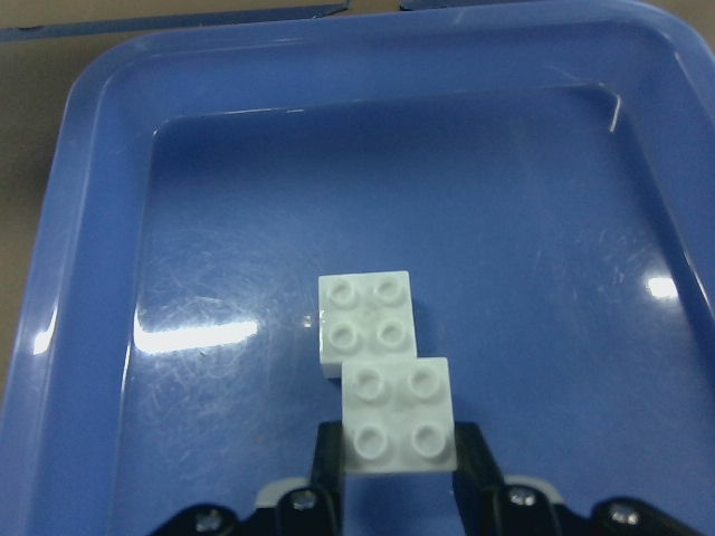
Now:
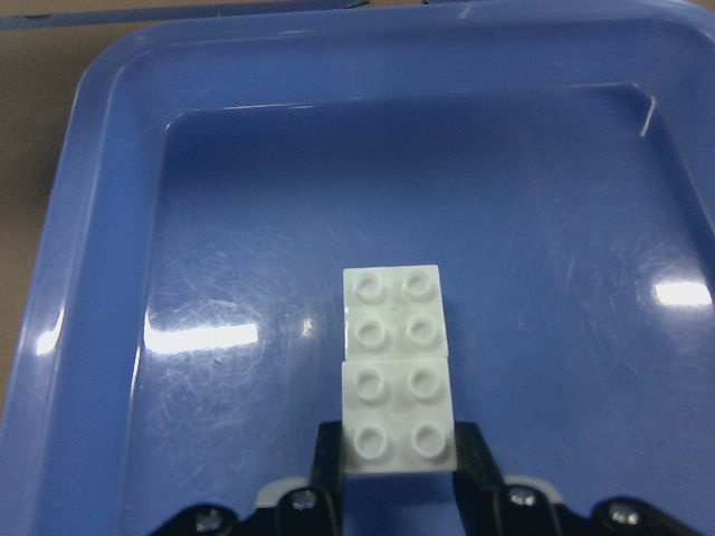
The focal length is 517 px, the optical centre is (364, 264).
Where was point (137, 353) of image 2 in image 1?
[128, 347]
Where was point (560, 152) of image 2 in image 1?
[528, 150]
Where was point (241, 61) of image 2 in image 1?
[223, 69]
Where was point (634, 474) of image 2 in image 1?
[592, 452]
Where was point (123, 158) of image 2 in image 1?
[112, 163]
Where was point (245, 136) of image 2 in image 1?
[228, 141]
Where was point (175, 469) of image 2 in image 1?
[164, 454]
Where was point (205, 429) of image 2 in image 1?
[191, 417]
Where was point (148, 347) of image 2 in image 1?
[137, 344]
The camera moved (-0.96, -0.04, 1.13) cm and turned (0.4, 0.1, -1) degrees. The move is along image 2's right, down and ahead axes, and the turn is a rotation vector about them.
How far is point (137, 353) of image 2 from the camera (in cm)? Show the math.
Same point in image 1: (128, 347)
Lens distortion: small
Corrected for the turn = (128, 347) rotated by (-0.4, -0.1, 1) degrees = (125, 347)
Parallax in x = 125 - 137 = -12 px
Pixels from centre = 125 - 364 = -239 px
Depth = (focal length * move right - pixels from centre * move ahead) / parallax = (517 * (-0.96) - (-239) * 1.13) / (-12) = (-496.32 - (-270.07)) / (-12) = -226.25 / (-12) = 18.9 cm
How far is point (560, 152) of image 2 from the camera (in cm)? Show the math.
Same point in image 1: (528, 150)
Lens distortion: small
Corrected for the turn = (528, 150) rotated by (-0.4, -0.1, 1) degrees = (529, 157)
Parallax in x = 529 - 560 = -31 px
Pixels from centre = 529 - 364 = 165 px
Depth = (focal length * move right - pixels from centre * move ahead) / parallax = (517 * (-0.96) - 165 * 1.13) / (-31) = (-496.32 - 186.45) / (-31) = -682.77 / (-31) = 22.0 cm
